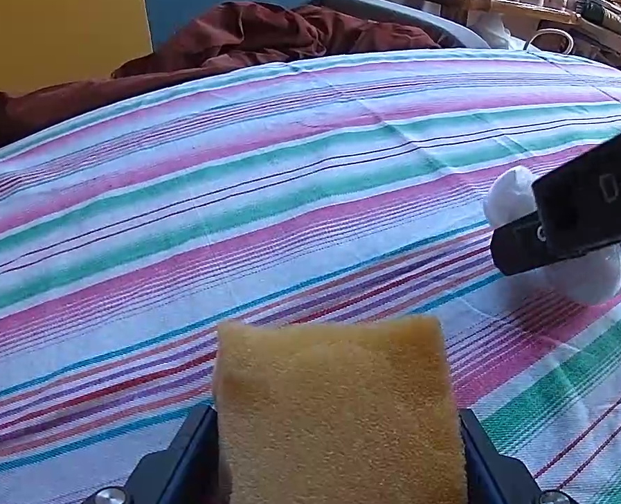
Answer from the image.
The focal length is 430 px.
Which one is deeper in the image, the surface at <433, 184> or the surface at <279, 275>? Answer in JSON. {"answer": "surface at <433, 184>"}
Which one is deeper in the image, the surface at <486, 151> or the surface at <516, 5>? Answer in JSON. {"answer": "surface at <516, 5>"}
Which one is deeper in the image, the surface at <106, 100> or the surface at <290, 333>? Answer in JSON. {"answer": "surface at <106, 100>"}
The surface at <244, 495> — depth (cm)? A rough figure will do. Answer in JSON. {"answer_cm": 8}
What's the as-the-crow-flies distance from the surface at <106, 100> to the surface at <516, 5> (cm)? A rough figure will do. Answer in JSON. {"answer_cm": 91}
